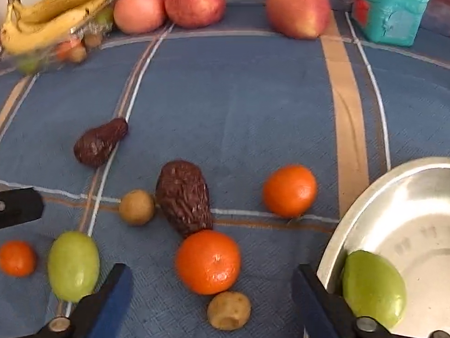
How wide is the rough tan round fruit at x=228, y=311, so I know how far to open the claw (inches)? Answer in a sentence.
The span of the rough tan round fruit at x=228, y=311 from edge to edge is 1.0 in.
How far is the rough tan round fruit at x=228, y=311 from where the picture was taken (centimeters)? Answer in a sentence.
The depth of the rough tan round fruit at x=228, y=311 is 15.2 cm.
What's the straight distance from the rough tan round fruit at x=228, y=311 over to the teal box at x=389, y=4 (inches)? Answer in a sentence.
Measured point to point, the rough tan round fruit at x=228, y=311 and the teal box at x=389, y=4 are 13.1 in apart.
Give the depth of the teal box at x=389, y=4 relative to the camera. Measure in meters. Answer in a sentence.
The range from the camera to the teal box at x=389, y=4 is 0.207 m.
